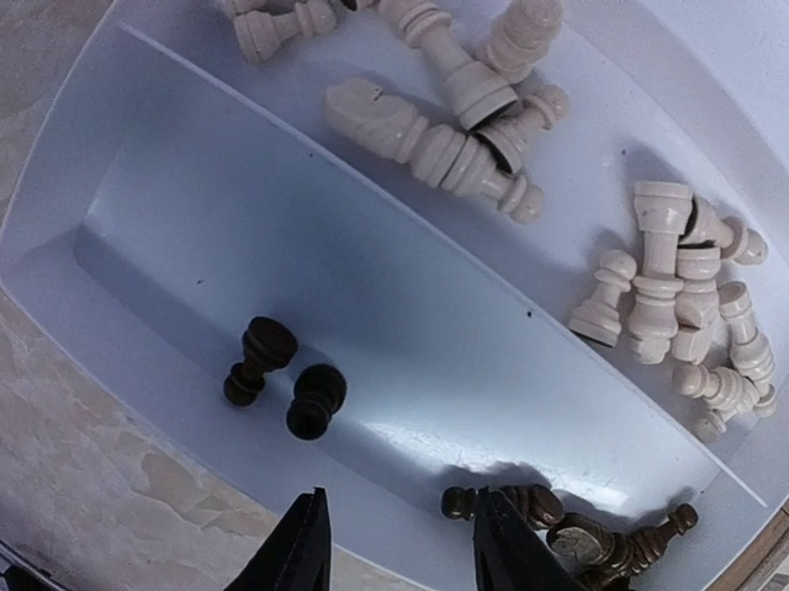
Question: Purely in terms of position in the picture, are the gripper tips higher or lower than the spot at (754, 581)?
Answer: The gripper tips are higher in the picture.

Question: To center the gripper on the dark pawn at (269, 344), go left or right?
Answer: Left.

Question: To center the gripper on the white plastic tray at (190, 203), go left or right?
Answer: Left.

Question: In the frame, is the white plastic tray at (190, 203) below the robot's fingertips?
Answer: No.

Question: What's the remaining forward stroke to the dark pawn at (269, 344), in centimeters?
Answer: Something like 3.7 centimeters.

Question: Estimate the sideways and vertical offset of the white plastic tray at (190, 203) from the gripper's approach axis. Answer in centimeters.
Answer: It's 6.4 centimeters left and 5.9 centimeters up in the gripper's frame.

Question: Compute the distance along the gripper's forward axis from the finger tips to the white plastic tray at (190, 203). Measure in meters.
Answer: 0.059 meters along the approach axis.

